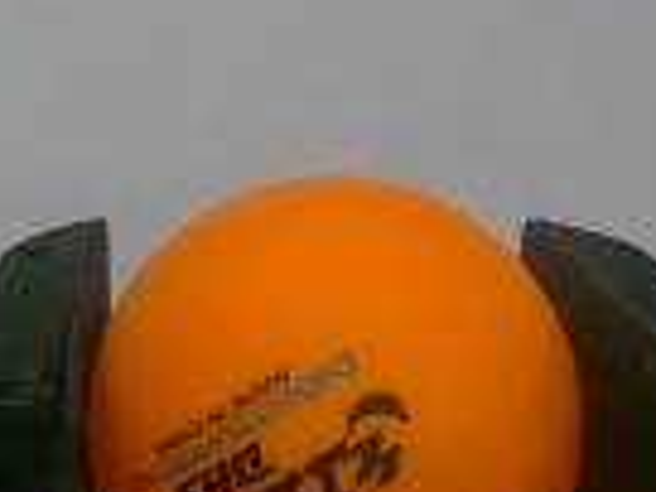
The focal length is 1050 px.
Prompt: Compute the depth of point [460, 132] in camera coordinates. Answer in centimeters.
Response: about 25.9 centimeters

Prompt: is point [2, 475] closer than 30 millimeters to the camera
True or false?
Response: false

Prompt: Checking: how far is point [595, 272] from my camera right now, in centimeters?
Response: about 9.5 centimeters

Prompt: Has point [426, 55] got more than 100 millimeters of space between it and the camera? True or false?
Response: true

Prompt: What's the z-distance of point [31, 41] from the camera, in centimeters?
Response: about 24.6 centimeters

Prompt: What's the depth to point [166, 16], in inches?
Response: about 10.2 inches

